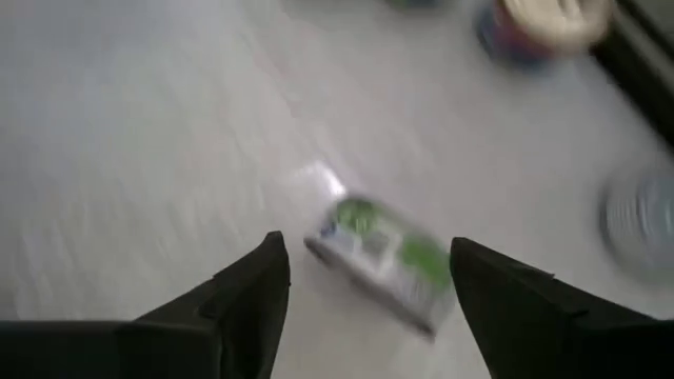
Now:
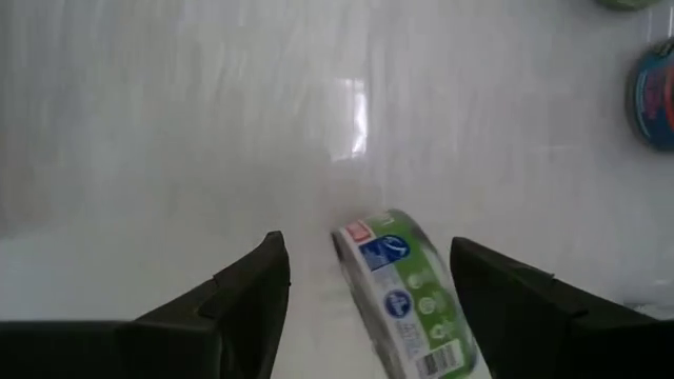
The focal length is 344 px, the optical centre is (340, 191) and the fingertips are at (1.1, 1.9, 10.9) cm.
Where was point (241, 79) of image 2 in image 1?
[214, 207]
